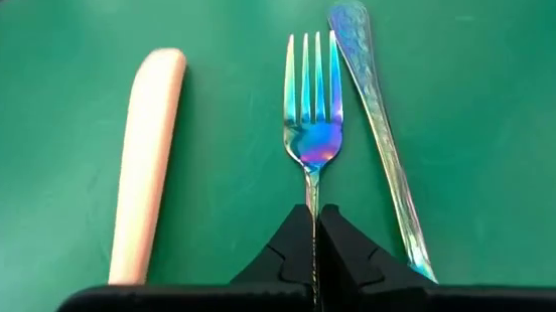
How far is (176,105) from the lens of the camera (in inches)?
5.64

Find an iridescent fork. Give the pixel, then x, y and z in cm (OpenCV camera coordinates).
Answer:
(310, 113), at (1.4, -1.8, 14.0)

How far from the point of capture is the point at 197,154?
140mm

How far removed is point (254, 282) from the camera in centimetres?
5.9

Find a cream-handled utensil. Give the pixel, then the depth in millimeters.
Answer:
(145, 154), 126 millimeters

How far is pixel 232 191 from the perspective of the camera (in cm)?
12.9

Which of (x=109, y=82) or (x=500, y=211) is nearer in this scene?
(x=500, y=211)

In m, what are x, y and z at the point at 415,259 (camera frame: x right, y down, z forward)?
(0.045, 0.034, 0.105)

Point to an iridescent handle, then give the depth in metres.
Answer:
(379,133), 0.130 metres

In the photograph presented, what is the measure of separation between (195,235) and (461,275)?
0.091 metres

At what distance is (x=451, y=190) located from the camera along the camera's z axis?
0.384 ft

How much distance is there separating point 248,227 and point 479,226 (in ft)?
0.263

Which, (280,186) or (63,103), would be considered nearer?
(280,186)

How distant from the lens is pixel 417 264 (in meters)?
0.104

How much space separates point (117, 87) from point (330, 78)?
107 millimetres

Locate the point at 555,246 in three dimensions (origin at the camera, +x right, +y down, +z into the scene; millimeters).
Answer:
(90, 29, 104)

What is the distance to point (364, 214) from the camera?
118 mm

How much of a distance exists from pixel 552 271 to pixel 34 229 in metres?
0.188

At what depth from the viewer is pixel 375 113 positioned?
135mm

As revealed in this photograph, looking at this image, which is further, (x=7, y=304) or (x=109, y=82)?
(x=109, y=82)
